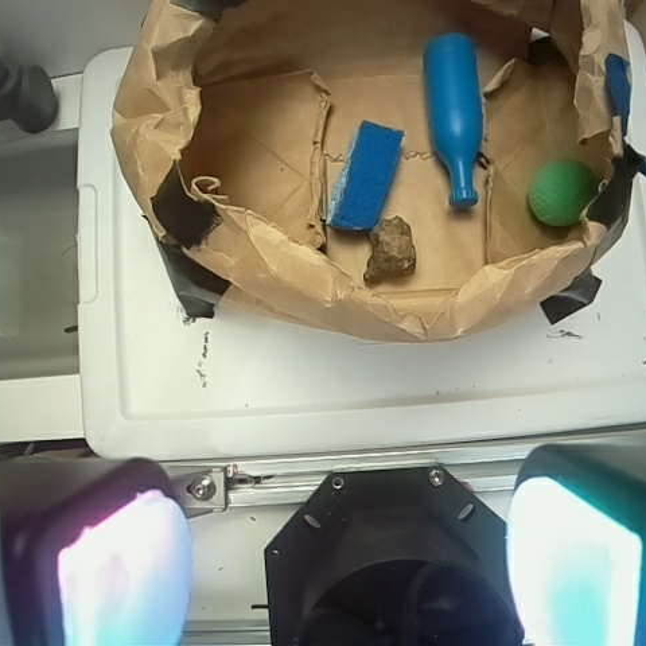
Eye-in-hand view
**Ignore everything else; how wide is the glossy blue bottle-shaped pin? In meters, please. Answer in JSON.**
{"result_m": 0.033}

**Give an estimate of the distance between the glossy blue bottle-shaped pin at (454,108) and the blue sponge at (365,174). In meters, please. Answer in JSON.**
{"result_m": 0.068}

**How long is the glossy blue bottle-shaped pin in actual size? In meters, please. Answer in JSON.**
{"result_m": 0.113}

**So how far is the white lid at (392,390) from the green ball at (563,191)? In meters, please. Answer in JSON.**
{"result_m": 0.160}

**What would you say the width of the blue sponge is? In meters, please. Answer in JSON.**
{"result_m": 0.030}

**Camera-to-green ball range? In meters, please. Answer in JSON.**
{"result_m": 0.262}

